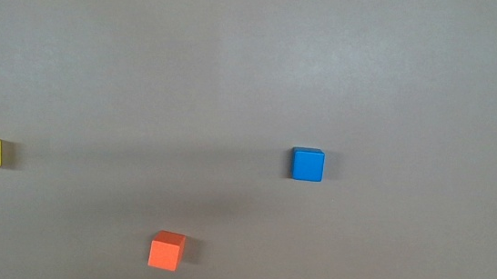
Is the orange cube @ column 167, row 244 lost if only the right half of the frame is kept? yes
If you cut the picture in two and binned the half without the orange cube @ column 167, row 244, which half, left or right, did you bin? right
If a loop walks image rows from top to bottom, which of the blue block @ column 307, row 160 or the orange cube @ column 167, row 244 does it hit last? the orange cube
